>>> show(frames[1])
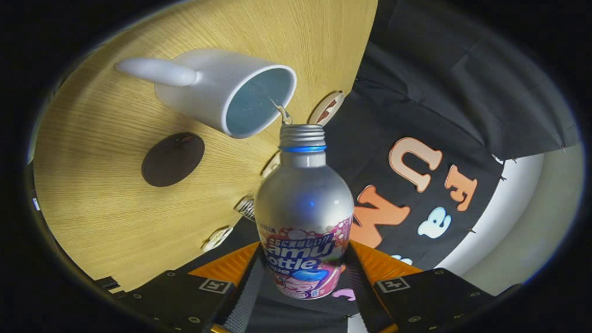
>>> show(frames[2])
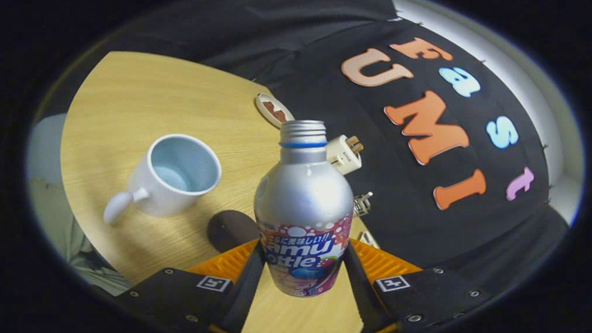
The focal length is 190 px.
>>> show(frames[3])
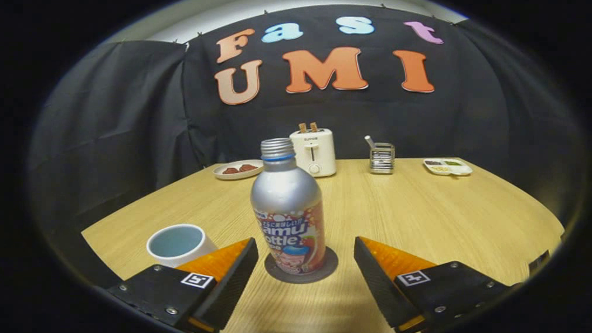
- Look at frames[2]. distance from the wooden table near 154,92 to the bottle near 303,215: 39 cm
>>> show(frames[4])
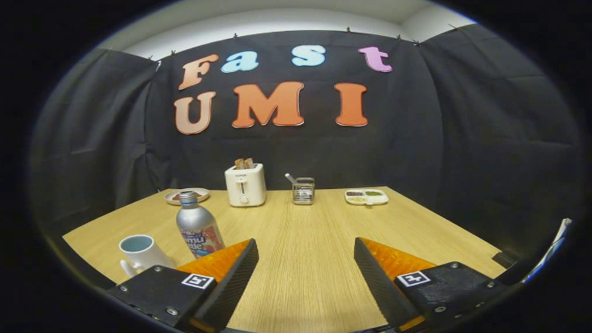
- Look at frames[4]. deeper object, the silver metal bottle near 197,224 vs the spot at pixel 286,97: the spot at pixel 286,97
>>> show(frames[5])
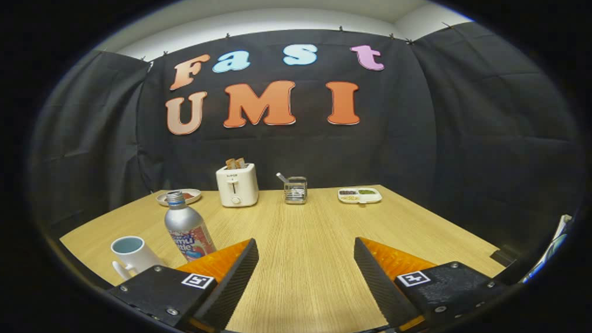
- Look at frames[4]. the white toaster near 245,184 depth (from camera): 67 cm
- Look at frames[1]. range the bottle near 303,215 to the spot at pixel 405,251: 98 cm
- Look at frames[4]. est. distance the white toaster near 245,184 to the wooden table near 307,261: 43 cm
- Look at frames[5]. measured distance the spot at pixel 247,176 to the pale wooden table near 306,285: 50 cm
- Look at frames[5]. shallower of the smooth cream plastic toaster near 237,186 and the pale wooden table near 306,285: the pale wooden table
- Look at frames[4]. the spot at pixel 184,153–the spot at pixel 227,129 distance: 35 cm
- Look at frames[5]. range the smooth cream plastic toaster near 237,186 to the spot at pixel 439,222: 69 cm
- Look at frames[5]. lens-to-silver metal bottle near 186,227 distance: 23 cm
